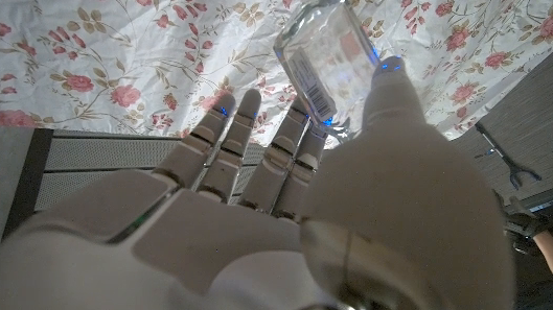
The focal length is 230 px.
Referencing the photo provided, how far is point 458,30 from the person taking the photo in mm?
565

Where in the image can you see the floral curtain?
(91, 39)

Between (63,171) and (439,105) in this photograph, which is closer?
(439,105)

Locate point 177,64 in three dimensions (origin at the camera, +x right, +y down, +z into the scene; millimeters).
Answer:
(-220, -186, 509)

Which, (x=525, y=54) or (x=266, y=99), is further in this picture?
(x=525, y=54)

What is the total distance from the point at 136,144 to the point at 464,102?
162.8cm

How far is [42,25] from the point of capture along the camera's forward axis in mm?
389

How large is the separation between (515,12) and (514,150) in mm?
1307

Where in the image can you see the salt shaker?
(329, 53)

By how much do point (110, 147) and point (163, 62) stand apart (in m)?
1.162

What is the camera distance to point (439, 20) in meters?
0.524

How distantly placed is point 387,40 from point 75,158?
5.448ft

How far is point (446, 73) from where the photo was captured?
68.1 centimetres

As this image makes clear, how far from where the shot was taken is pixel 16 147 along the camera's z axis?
45.91 inches

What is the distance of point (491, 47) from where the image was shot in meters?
0.708

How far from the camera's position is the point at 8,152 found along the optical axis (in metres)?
1.129

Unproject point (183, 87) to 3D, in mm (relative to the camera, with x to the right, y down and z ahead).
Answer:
(-223, -150, 552)

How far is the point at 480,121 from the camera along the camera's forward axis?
1.686 metres
